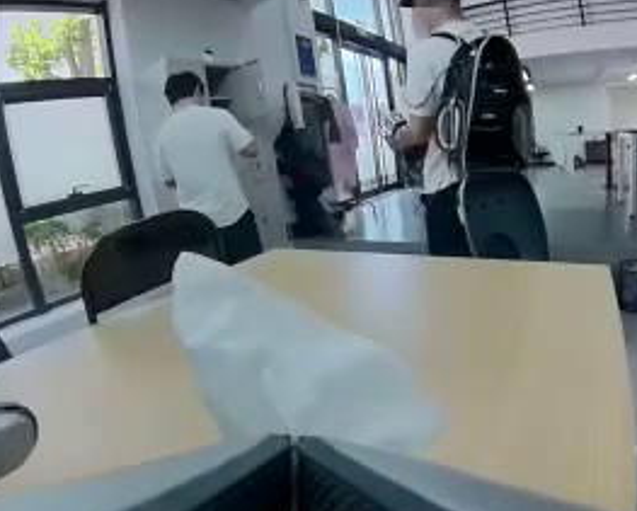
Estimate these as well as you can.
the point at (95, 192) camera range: 231.0 cm
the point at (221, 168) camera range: 188.7 cm
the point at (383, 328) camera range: 61.7 cm
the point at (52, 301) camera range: 213.3 cm
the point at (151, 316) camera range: 79.8 cm
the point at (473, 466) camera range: 30.5 cm
